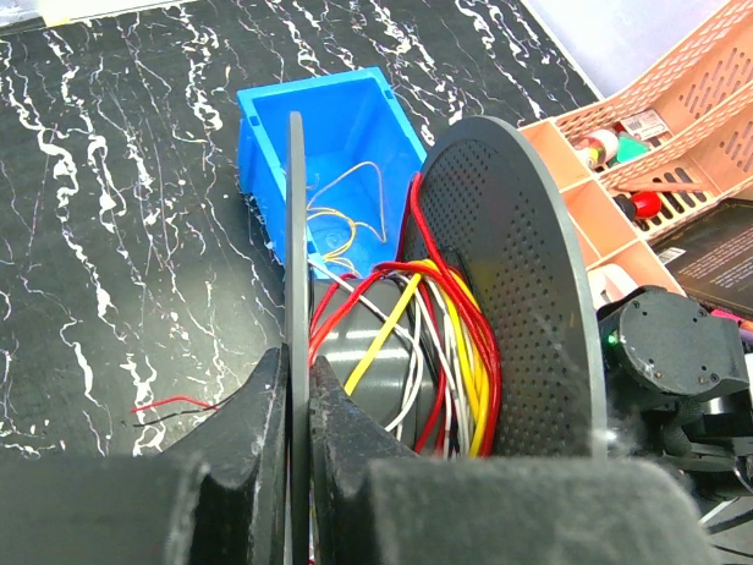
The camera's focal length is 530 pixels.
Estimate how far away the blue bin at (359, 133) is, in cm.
52.7
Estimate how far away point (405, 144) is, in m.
0.510
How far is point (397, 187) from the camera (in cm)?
54.3
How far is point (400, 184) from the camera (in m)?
0.537
